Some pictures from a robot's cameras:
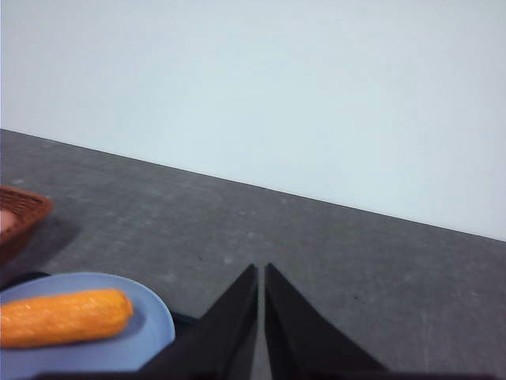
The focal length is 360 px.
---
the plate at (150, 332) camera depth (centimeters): 37.3
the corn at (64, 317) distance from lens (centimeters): 33.7
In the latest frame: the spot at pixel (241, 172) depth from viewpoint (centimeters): 74.5
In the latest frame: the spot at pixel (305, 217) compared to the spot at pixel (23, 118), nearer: spot at pixel (305, 217)
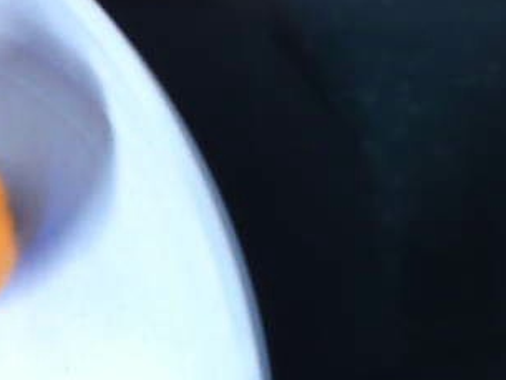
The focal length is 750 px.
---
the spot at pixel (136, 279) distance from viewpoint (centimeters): 14.1
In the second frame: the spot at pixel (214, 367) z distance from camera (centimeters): 13.3
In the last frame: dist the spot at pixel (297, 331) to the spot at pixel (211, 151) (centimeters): 3.7
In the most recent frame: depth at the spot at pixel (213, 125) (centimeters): 13.9
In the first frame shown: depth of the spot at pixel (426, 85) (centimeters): 61.5
